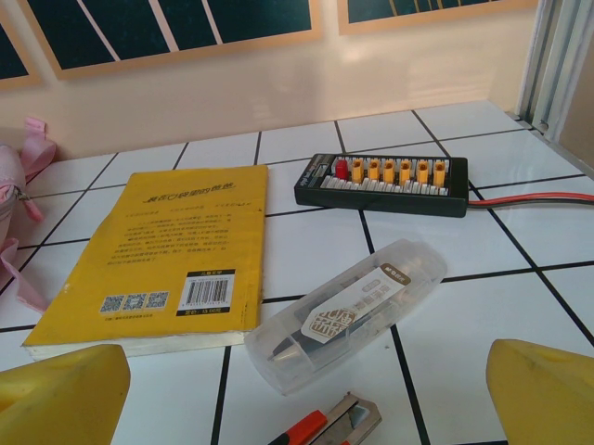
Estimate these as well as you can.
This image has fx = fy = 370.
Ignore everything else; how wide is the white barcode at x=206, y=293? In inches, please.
1.4 in
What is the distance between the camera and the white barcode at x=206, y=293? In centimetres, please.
24.4 cm
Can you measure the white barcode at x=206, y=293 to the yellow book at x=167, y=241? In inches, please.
2.9 in
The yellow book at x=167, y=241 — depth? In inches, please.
11.5 in
